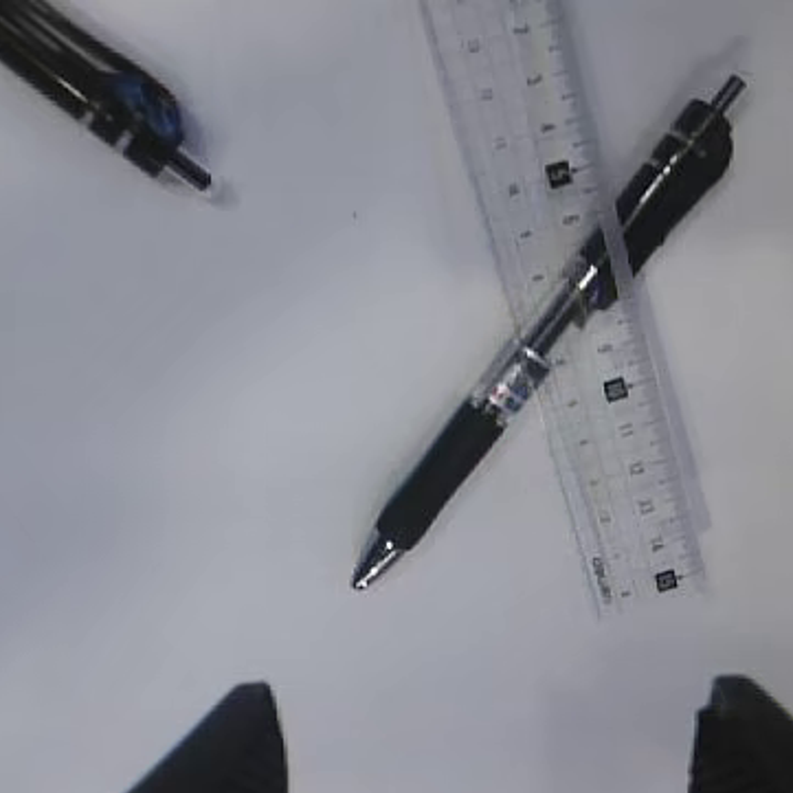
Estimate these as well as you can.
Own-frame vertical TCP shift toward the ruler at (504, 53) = up
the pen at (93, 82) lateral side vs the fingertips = left
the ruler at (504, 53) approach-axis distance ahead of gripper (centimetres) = 15.2
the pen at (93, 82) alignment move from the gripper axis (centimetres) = 7.4 to the left, 5.7 up
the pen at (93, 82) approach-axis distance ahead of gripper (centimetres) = 12.8
